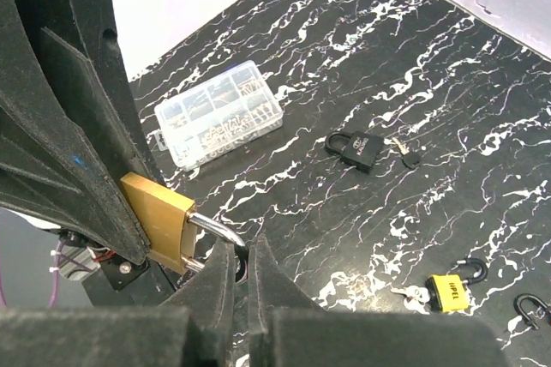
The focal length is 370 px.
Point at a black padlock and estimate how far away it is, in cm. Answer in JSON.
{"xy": [359, 147], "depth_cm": 58.3}
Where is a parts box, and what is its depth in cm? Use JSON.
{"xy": [219, 113], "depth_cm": 64.9}
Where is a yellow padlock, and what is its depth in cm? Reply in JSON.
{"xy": [445, 291], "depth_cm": 47.9}
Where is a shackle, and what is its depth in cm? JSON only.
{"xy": [216, 228], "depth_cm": 14.1}
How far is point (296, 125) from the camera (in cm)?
64.9
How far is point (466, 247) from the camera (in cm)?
52.0
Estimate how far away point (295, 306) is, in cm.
8.1
